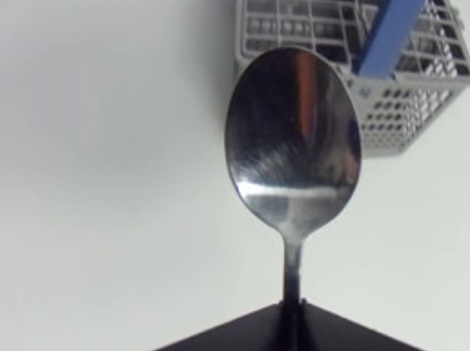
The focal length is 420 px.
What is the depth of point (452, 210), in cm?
34.0
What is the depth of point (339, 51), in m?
0.223
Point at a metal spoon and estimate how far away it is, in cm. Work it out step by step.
Pixel: (290, 128)
Endpoints: (241, 196), (360, 147)
Apparent span = √((360 - 241)² + (196 - 147)²) = 129 px
Physical span ≈ 3.2 cm
Depth = focal length × physical span / apparent span = 420 × 3.2 / 129 = 10.4 cm
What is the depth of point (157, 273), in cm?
28.0
